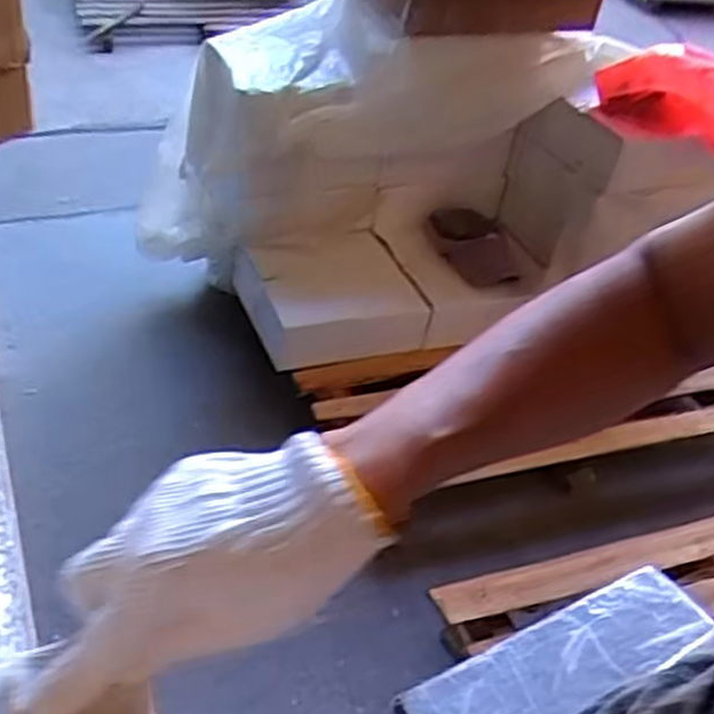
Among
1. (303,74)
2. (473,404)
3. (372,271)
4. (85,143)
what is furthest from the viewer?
(85,143)

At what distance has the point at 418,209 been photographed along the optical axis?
5.738 ft

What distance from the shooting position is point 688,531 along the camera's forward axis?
4.553 feet

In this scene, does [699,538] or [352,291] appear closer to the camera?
[699,538]

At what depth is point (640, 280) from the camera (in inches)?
15.11

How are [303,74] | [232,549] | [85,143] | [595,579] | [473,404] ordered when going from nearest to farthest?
1. [232,549]
2. [473,404]
3. [595,579]
4. [303,74]
5. [85,143]

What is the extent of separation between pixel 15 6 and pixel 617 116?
1123 mm

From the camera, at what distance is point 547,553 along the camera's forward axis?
136.9 cm

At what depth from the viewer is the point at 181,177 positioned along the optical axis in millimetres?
1777

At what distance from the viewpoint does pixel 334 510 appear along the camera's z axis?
0.318 m

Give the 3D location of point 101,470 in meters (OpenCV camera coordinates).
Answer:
(-0.500, 0.222, 1.534)

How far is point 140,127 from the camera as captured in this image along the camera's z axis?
7.858 ft

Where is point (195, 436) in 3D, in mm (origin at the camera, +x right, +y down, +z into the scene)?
(-338, 165, 1654)

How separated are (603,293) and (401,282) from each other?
1.206 m

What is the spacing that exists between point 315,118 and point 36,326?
808mm

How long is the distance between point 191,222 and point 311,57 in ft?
1.557

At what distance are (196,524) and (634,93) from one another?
1434 millimetres

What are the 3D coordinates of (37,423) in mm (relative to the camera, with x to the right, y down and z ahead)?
(-633, 132, 1543)

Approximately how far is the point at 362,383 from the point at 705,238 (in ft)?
4.048

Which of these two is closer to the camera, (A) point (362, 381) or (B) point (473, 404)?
(B) point (473, 404)

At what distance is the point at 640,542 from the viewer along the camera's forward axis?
1.360m

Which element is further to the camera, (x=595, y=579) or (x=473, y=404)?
(x=595, y=579)

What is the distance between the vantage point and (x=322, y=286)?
5.177 feet
